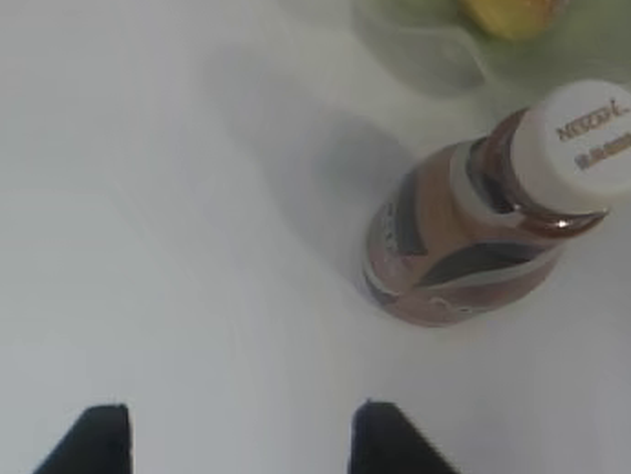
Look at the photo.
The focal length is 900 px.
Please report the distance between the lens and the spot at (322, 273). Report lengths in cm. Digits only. 38.1
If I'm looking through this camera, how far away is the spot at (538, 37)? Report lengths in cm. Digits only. 39.8
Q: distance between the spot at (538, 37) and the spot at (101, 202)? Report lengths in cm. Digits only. 20.0
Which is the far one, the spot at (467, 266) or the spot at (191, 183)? spot at (191, 183)
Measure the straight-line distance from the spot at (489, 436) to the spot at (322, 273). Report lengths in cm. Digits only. 9.4
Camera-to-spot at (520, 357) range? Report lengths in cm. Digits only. 38.6
